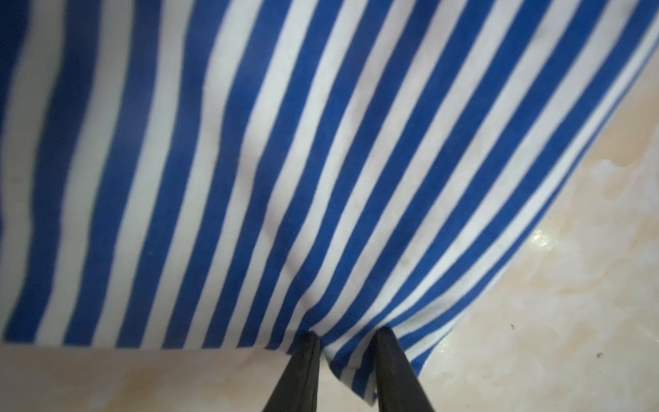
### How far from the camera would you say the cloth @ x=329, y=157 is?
0.069 meters

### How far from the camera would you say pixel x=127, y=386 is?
0.096 meters

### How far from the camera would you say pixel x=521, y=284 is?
0.109 meters

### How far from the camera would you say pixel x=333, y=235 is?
0.082 meters

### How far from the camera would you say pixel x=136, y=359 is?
0.093 meters

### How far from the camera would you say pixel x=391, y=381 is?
0.069 meters

